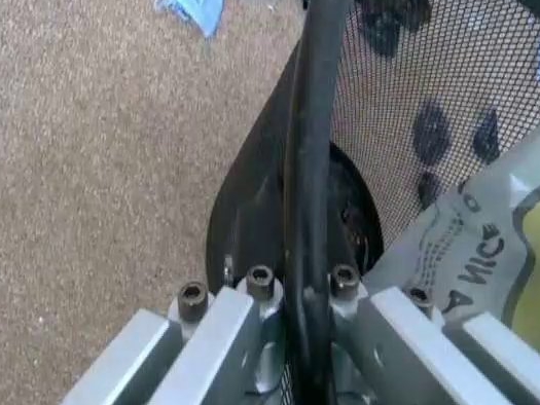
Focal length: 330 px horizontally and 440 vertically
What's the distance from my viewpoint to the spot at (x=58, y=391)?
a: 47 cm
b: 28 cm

b

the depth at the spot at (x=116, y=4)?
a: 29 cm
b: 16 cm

a

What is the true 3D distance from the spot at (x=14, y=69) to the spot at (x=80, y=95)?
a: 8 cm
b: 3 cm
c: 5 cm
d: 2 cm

c

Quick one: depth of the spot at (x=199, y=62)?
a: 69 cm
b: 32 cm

b

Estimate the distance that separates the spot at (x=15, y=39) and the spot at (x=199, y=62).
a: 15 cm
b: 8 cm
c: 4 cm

a

